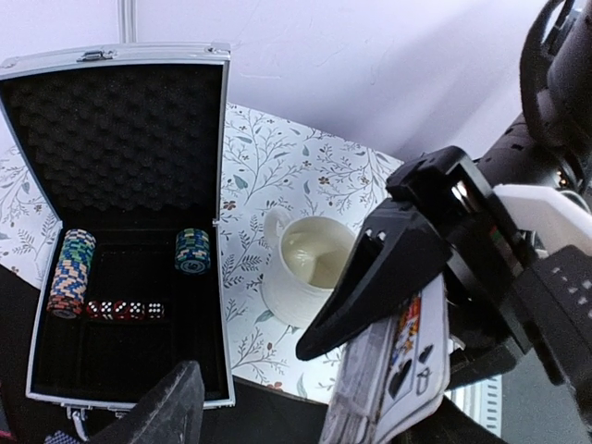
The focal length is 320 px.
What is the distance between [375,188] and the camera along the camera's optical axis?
520mm

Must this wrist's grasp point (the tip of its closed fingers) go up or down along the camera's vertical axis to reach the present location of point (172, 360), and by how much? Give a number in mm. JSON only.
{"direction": "down", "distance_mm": 85}

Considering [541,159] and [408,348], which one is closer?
[408,348]

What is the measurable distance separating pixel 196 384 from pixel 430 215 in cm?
9.8

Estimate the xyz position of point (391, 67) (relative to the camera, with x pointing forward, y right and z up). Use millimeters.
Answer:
(540, 189, 288)

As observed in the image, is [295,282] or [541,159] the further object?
[295,282]

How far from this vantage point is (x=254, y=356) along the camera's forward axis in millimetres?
304

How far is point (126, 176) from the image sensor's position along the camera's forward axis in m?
0.295

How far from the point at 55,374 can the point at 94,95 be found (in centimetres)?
25.7

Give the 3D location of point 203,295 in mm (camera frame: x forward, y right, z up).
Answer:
(321, -95, -83)

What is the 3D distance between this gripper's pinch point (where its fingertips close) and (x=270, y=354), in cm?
23.5

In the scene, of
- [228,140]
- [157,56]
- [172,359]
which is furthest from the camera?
[228,140]

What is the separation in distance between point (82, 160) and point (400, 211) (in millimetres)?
292

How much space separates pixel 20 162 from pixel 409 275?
0.594m

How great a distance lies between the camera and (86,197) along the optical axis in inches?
12.03

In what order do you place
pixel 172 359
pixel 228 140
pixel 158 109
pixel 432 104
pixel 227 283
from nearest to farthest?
pixel 158 109 < pixel 172 359 < pixel 227 283 < pixel 228 140 < pixel 432 104

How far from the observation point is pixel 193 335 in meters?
0.289

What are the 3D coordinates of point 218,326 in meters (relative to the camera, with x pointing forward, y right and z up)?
(0.288, -0.072, -0.106)

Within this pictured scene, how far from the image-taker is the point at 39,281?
11.33 inches

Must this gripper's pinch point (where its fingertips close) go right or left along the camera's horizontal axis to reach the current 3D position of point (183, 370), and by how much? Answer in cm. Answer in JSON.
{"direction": "left", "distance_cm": 3.2}

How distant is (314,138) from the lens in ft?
1.909

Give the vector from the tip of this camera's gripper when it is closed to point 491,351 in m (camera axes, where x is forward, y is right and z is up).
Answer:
(0.007, 0.079, -0.001)

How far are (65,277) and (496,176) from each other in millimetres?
363

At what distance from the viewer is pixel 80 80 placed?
0.634 ft

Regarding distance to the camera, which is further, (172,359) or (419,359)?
(172,359)

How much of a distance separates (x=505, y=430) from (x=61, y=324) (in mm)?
538

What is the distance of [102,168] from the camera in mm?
276
